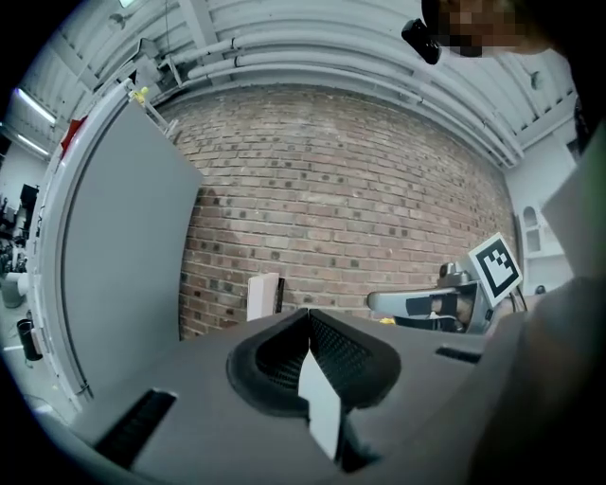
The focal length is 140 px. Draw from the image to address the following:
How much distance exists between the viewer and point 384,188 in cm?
69.6

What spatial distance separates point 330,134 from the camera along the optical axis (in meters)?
0.737

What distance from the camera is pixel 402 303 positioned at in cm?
12.0

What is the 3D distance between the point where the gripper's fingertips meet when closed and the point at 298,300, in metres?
0.535

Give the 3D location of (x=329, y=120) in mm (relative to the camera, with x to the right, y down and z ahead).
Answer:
(160, -770, 756)

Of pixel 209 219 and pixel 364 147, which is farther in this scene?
pixel 364 147

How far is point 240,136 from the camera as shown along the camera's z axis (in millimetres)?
717

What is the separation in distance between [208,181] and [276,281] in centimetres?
65.4

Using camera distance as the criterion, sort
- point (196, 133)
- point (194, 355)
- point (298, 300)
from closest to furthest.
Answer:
point (194, 355) → point (298, 300) → point (196, 133)

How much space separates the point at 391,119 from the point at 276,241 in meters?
1.224

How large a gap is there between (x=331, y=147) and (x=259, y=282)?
783mm

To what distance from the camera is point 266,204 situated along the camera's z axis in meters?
0.658

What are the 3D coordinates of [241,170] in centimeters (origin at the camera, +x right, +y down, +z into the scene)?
(-33.6, -36.8, 68.2)

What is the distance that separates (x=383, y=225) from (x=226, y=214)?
2.549 ft

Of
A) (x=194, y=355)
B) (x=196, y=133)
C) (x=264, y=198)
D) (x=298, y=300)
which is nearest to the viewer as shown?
(x=194, y=355)

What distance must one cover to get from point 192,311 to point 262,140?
3.277ft

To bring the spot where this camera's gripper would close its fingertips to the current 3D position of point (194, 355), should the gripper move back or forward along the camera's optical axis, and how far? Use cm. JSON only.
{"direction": "back", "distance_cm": 6.9}

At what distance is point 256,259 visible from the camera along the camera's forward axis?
2.031ft

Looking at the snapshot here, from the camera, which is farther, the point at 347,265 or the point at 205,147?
the point at 205,147

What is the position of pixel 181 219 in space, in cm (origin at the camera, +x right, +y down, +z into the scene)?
(-54.1, -9.1, 50.7)

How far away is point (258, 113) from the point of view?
0.753 m

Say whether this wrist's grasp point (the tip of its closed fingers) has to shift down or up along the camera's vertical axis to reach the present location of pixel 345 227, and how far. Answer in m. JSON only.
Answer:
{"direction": "up", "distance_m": 0.111}

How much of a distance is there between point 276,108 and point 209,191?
2.375 ft

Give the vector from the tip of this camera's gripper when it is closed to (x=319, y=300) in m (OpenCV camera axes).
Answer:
(0.056, 0.216, 0.492)

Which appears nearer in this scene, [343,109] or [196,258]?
[196,258]

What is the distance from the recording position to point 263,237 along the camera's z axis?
0.635m

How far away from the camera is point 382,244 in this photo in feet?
2.133
